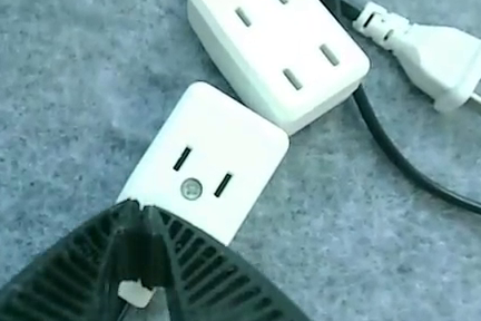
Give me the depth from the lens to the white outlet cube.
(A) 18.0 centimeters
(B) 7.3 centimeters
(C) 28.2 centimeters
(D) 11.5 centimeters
D
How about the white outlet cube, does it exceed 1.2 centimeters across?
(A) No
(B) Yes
B
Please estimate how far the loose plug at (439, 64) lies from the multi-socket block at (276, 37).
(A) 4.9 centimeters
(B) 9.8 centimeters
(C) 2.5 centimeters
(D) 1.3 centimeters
A
